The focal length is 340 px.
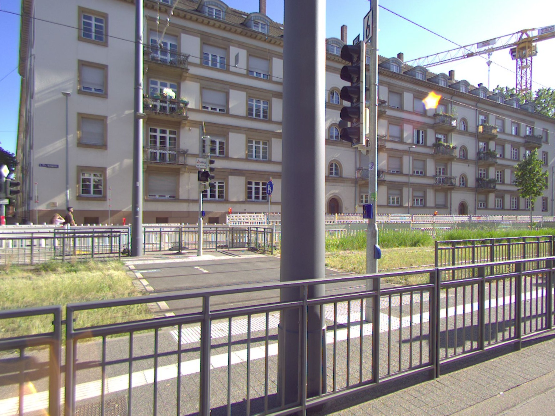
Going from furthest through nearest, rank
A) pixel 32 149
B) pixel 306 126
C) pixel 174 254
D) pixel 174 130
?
pixel 174 130, pixel 32 149, pixel 174 254, pixel 306 126

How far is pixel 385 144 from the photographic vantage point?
111ft

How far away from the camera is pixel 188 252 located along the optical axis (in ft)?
41.1

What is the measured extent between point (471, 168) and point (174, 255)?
39.9 metres

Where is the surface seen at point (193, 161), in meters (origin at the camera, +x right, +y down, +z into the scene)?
(-2.96, -1.58, 12.23)

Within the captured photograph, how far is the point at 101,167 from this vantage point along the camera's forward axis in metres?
22.1

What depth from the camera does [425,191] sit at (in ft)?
120

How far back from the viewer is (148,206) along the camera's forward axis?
23400mm

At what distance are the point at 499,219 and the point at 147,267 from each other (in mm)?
24314

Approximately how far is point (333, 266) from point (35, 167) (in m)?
19.6

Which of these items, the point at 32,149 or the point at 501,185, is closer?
the point at 32,149

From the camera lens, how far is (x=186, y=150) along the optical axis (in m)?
24.6

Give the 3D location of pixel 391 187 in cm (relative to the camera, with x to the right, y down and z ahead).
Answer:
(1156, -204, 3441)

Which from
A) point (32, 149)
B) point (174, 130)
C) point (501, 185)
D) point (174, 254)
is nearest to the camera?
point (174, 254)

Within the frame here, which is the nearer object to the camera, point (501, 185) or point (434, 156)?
point (434, 156)

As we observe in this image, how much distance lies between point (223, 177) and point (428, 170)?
23.3 metres

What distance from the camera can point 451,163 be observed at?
38.6 meters

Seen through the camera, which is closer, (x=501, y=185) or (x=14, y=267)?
(x=14, y=267)

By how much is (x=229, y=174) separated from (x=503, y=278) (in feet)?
68.2

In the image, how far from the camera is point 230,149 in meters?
26.1

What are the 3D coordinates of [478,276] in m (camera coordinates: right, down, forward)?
(4.64, 1.52, 7.71)

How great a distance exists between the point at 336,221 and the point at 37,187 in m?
17.5

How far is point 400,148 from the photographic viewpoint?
34.6 metres
